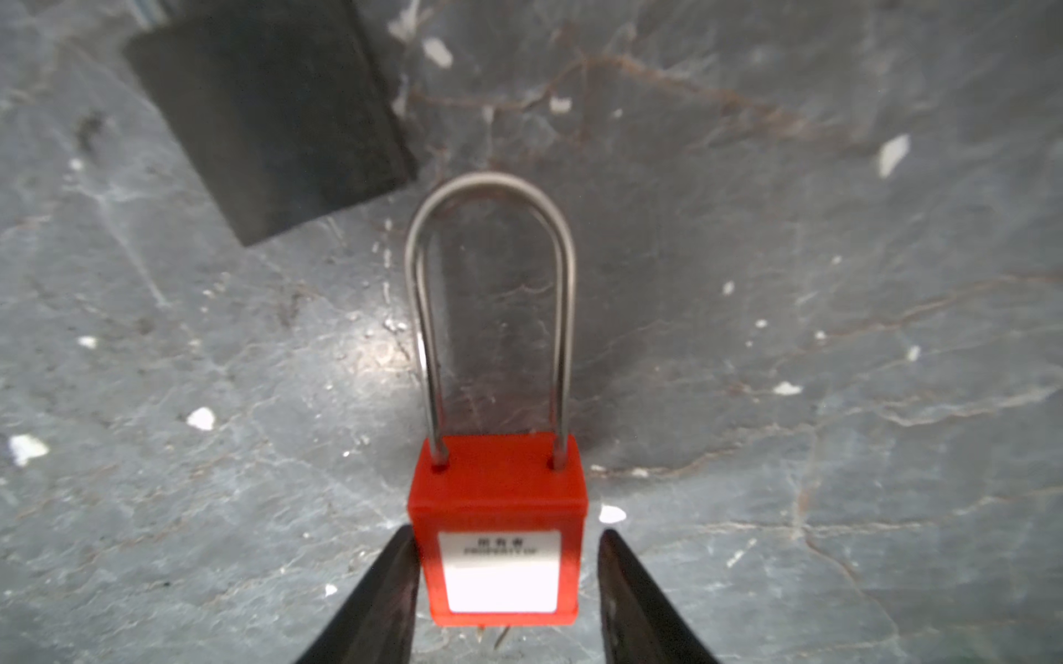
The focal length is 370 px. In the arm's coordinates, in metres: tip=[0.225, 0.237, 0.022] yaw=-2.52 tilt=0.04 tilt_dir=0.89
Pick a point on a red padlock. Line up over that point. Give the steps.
Red padlock: pixel (497, 518)
Going straight down, the gripper lands at: (503, 544)
Gap right in the picture ≈ -0.001 m
Gap up in the picture ≈ 0.019 m
Picture right, in the arm's axes = (cos(yaw), sin(yaw)) = (cos(-2.52), sin(-2.52)) = (-0.813, -0.582)
Picture up, in the arm's axes = (-sin(yaw), cos(yaw)) = (0.582, -0.813)
Move = gap right · picture right + gap up · picture up = -0.001 · (-0.813, -0.582) + 0.019 · (0.582, -0.813) = (0.012, -0.015) m
Target = tip + move = (0.225, 0.237) + (0.012, -0.015) = (0.237, 0.222) m
Distance to move = √(0.012² + (-0.015)²) = 0.019 m
Already lined up (within 0.02 m)? 0.019 < 0.02, so yes
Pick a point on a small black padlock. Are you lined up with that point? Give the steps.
Small black padlock: pixel (270, 115)
Going straight down, the gripper lands at: (503, 544)
Gap right in the picture ≈ -0.034 m
Gap up in the picture ≈ 0.090 m
Picture right, in the arm's axes = (cos(yaw), sin(yaw)) = (cos(-2.52), sin(-2.52)) = (-0.813, -0.582)
Picture up, in the arm's axes = (-sin(yaw), cos(yaw)) = (0.582, -0.813)
Move = gap right · picture right + gap up · picture up = -0.034 · (-0.813, -0.582) + 0.090 · (0.582, -0.813) = (0.080, -0.053) m
Target = tip + move = (0.225, 0.237) + (0.080, -0.053) = (0.305, 0.184) m
Distance to move = √(0.080² + (-0.053)²) = 0.096 m
Lined up (within 0.02 m)? 0.096 ≥ 0.02, so no
